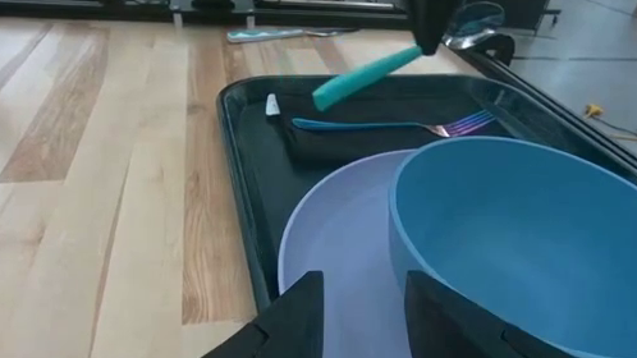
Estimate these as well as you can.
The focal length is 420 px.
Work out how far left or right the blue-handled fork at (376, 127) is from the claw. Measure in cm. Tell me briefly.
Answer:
4.0 cm to the right, roughly.
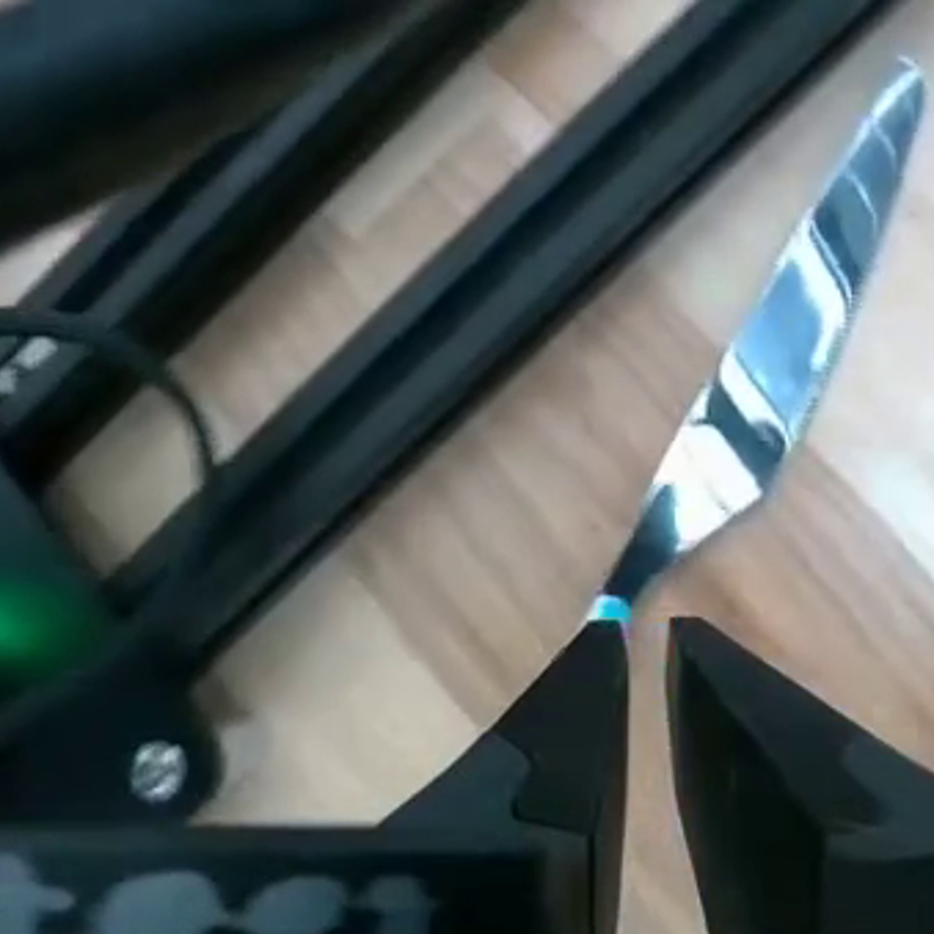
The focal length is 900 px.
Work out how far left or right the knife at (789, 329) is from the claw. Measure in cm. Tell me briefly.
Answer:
2.9 cm to the right, roughly.
